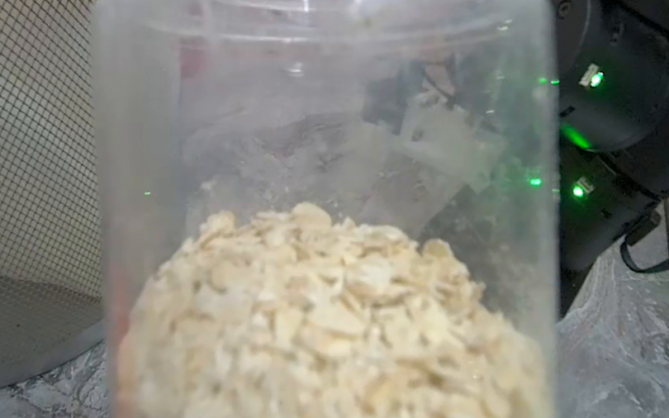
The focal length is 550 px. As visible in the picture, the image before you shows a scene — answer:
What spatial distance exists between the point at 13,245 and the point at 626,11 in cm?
29.3

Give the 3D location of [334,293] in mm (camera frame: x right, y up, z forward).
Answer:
(0, -9, 66)

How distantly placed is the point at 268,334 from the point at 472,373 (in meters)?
0.024

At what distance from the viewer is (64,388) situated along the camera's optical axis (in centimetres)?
32.6

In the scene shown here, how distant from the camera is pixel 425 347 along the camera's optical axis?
67 mm

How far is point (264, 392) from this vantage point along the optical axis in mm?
65

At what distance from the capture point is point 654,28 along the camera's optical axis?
0.563 ft

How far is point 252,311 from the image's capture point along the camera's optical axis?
6.6cm

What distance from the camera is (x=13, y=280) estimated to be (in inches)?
12.44

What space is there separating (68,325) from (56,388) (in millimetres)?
33

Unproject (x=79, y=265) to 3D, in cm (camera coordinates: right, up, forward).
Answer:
(-14.0, -2.7, 31.4)

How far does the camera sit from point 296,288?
0.066m

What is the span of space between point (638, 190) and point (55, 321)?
0.980ft

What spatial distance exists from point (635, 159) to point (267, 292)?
0.180 meters

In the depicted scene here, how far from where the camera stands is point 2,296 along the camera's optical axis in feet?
1.011

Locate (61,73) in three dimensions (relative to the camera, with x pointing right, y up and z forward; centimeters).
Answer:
(-12.0, 5.7, 24.0)

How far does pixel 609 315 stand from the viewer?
0.391 metres
